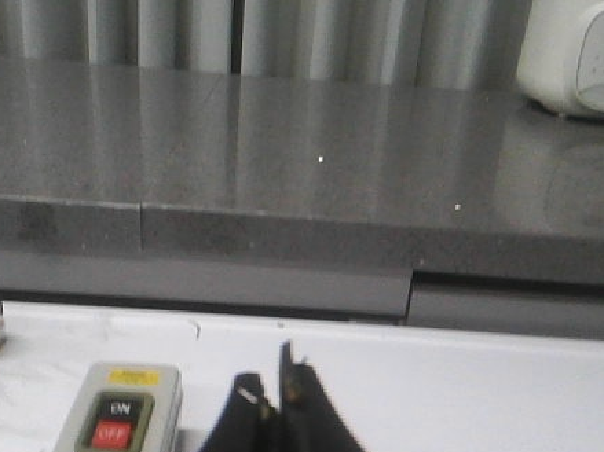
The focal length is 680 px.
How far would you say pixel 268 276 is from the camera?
0.573 metres

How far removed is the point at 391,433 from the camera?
450 millimetres

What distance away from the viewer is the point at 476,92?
1.098 m

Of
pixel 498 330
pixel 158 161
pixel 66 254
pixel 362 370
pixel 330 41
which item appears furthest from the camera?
pixel 330 41

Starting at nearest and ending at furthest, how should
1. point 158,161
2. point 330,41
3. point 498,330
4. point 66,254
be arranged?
point 66,254
point 498,330
point 158,161
point 330,41

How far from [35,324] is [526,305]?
405mm

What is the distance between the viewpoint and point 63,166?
0.603 meters

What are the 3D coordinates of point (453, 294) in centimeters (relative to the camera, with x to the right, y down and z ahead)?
(12.7, 5.8, 57.9)

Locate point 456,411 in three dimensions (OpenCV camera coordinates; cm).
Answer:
(10.7, 12.9, 47.8)

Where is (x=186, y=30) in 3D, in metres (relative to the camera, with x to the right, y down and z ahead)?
(-0.192, -0.323, 1.120)

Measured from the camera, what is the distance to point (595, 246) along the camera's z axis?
544 millimetres

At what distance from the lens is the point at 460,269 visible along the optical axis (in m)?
0.552

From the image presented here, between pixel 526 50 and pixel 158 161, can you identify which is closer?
pixel 158 161

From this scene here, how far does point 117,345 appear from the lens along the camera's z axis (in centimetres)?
51.6

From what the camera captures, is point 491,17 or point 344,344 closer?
point 344,344

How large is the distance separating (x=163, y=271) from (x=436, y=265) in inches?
8.90

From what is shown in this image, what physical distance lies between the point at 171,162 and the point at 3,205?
16.7 centimetres

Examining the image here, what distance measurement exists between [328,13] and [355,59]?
9.8 cm

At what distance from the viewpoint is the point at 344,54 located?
112.1 cm

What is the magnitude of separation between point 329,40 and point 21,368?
772 mm

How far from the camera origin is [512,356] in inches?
21.79

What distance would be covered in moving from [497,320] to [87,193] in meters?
0.360

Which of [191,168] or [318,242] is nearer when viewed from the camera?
[318,242]
